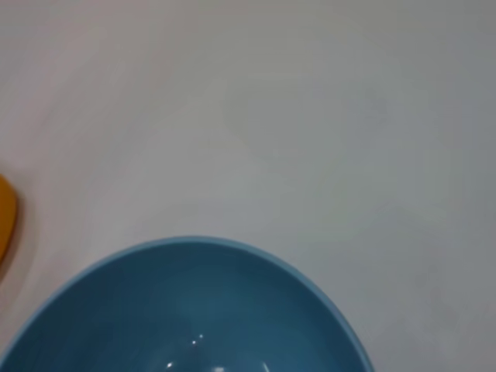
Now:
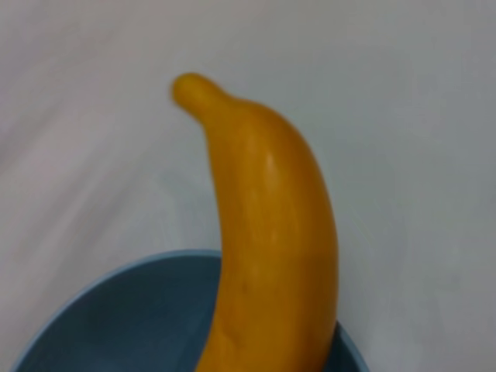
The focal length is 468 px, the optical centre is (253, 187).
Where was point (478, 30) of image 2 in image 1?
[357, 31]
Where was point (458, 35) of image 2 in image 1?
[339, 36]
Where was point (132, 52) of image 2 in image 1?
[46, 62]
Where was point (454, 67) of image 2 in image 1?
[335, 64]
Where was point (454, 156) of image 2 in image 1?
[331, 142]
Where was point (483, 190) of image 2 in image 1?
[355, 170]
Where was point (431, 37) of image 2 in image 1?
[316, 39]
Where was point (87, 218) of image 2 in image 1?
out of view
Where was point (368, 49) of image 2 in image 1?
[261, 52]
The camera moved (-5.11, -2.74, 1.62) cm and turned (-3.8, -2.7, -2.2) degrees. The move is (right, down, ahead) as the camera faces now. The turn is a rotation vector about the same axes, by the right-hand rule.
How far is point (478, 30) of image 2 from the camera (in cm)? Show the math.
In image 1: (357, 31)
Lens distortion: small
Corrected for the turn = (357, 31) rotated by (3.8, 2.7, 2.2) degrees = (390, -2)
Disparity in x = 390 − 478 = -88 px
Pixels from centre = 390 − 253 = 137 px
Depth = (focal length × move right − pixels from centre × move ahead) ÷ disparity = (468 × (-5.11) − 137 × 1.62) ÷ (-88) = (-2391.48 − 221.94) ÷ (-88) = -2613.42 ÷ (-88) = 29.7 cm
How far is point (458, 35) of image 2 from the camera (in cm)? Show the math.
In image 1: (339, 36)
Lens distortion: small
Corrected for the turn = (339, 36) rotated by (3.8, 2.7, 2.2) degrees = (371, 3)
Disparity in x = 371 − 458 = -87 px
Pixels from centre = 371 − 253 = 118 px
Depth = (focal length × move right − pixels from centre × move ahead) ÷ disparity = (468 × (-5.11) − 118 × 1.62) ÷ (-87) = (-2391.48 − 191.16) ÷ (-87) = -2582.64 ÷ (-87) = 29.7 cm
